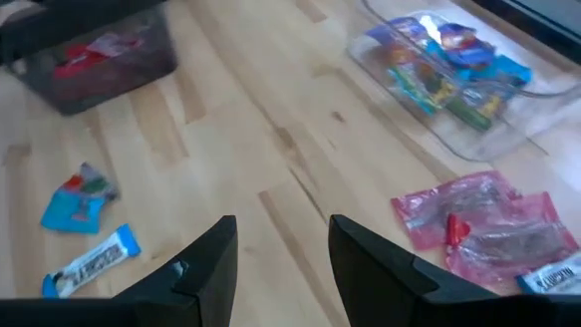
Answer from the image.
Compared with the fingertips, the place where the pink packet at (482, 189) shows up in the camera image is higher.
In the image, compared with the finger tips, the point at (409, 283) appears lower.
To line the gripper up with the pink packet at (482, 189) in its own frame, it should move 20.1 cm to the right and 6.3 cm down.
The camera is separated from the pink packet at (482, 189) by 30.7 cm.
